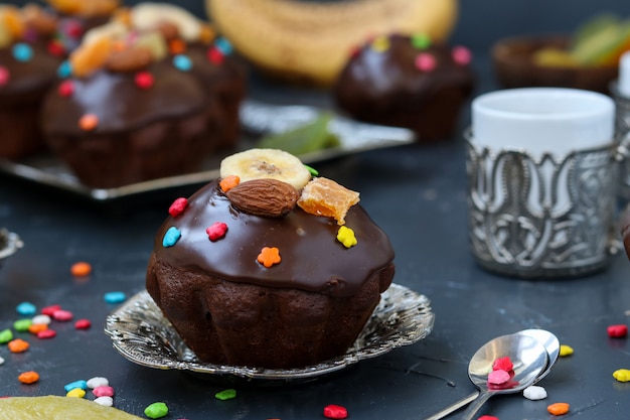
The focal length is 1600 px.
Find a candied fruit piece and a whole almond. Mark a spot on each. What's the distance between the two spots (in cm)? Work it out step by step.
Candied fruit piece: pixel (327, 198), depth ~ 48.2 cm
Whole almond: pixel (264, 197), depth ~ 47.6 cm
Offset in the image plane ~ 1.9 cm
Depth offset = 48.2 - 47.6 = 0.6 cm
Distance = sqrt(offset in the image plane**2 + depth offset**2) = sqrt(1.9**2 + 0.6**2) = 2.0 cm
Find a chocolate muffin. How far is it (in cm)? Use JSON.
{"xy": [269, 266], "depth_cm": 46.9}
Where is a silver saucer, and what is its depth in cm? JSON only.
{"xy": [174, 354], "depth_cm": 49.8}
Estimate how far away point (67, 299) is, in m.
0.574
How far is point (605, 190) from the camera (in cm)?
57.9
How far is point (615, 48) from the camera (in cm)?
75.9
